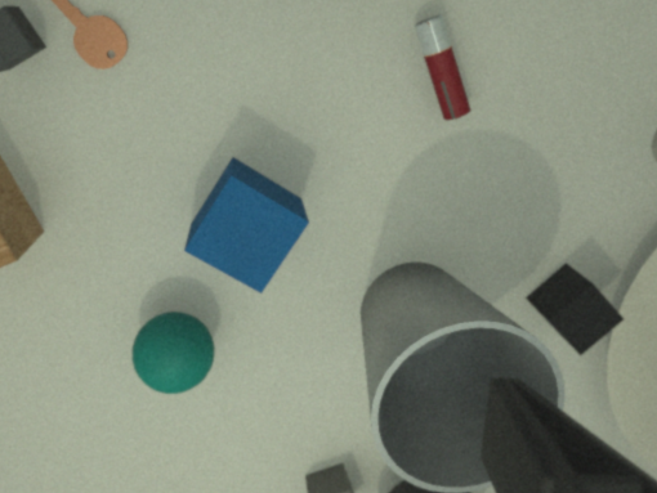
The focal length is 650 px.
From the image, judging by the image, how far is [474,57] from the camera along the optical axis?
1.082 feet

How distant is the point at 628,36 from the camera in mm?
336

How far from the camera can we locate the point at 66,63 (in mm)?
306

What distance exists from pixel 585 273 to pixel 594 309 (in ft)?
0.110

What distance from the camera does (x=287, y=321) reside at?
0.367 metres

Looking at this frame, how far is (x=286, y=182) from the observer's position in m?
0.340

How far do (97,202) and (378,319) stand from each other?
156 mm

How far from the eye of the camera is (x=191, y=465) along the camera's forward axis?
39.1 centimetres

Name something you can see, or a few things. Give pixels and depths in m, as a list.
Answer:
- cup (441, 373): 0.361 m
- key (89, 30): 0.300 m
- ball (173, 353): 0.320 m
- battery (442, 67): 0.316 m
- block (246, 225): 0.301 m

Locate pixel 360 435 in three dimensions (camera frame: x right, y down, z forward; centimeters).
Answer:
(1.9, 11.6, 39.9)

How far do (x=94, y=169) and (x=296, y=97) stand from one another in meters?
0.109

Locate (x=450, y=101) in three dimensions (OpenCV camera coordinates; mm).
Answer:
(61, -73, 322)

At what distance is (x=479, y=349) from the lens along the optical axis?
350 millimetres

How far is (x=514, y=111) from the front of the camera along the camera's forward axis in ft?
1.122
